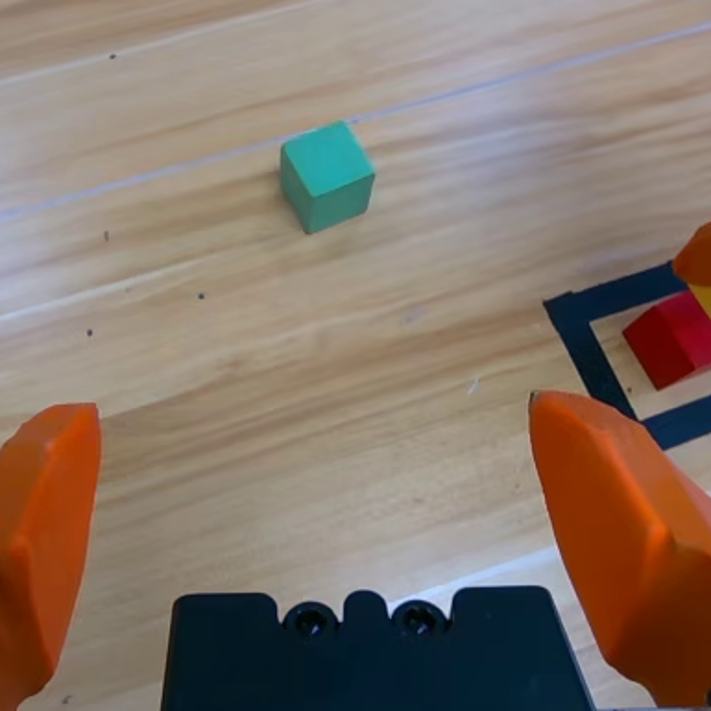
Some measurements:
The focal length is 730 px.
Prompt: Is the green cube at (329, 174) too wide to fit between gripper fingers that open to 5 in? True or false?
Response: false

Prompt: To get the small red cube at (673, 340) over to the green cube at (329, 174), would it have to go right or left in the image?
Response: left

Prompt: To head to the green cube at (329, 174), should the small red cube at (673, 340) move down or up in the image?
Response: up

